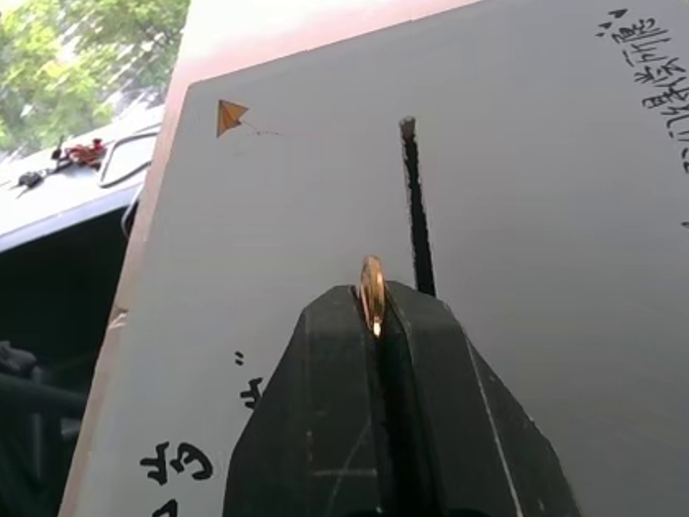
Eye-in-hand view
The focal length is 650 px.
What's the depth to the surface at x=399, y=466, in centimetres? 6.6
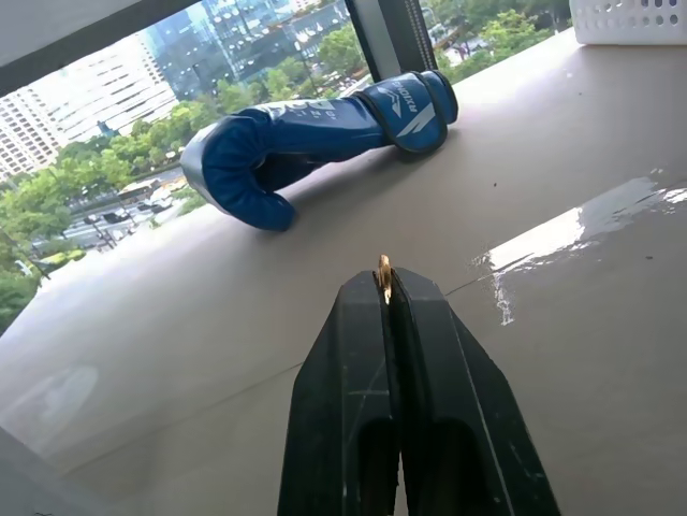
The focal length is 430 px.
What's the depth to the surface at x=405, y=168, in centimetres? 39.0
